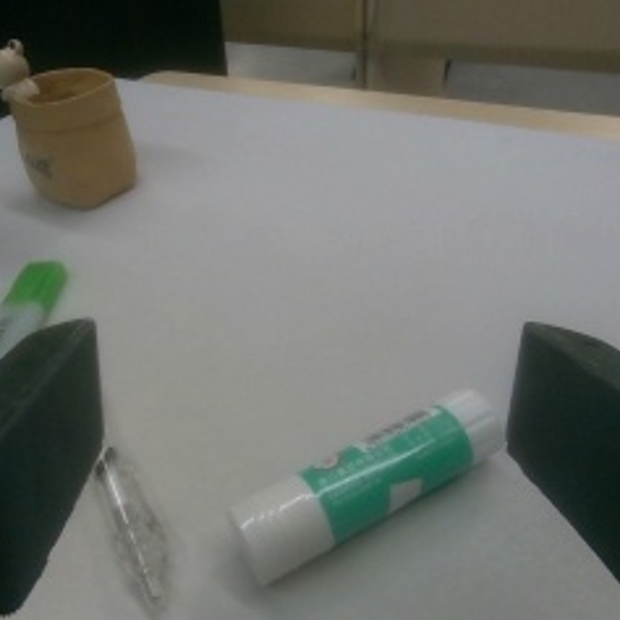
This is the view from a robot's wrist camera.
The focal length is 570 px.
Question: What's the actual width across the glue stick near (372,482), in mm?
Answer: 24 millimetres, roughly.

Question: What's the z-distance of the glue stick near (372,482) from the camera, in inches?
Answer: Maybe 7.1 inches.

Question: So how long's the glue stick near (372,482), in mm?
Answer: That's around 95 millimetres.

